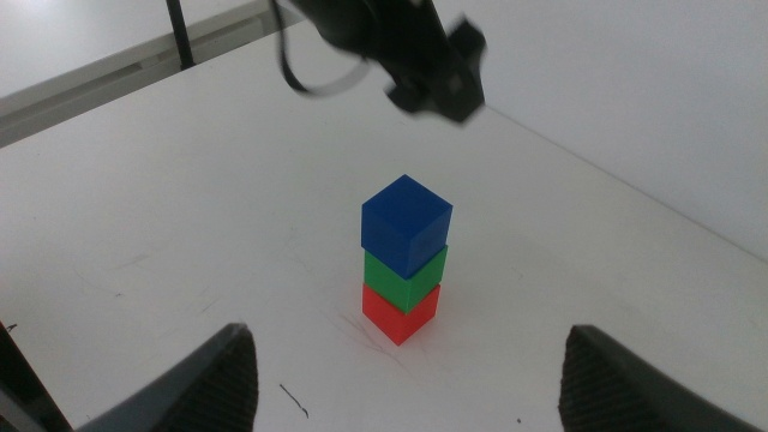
How far does the hand have to reach forward to get level with the blue cube at (406, 214)? Answer: approximately 27.9 centimetres
Is the green cube at (403, 292) at a distance of less than 22 centimetres from the tips of the gripper fingers? Return a boolean. Answer: false
